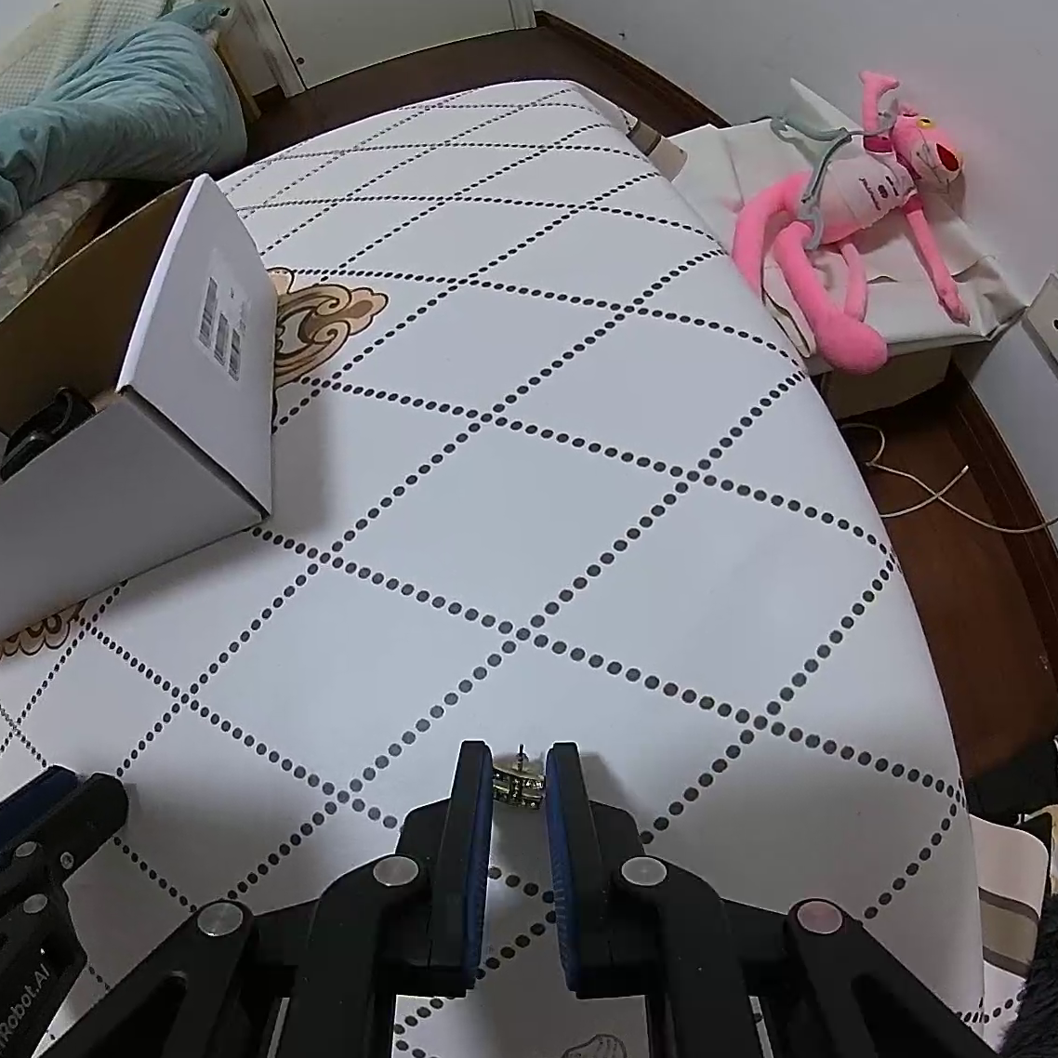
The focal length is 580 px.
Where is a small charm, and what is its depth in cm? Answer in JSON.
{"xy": [519, 780], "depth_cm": 12.9}
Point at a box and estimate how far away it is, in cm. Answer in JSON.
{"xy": [157, 319], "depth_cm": 11.0}
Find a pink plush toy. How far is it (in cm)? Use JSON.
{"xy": [870, 184], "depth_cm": 39.5}
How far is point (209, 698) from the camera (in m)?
0.152
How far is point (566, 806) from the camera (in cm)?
9.3
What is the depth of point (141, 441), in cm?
11.6
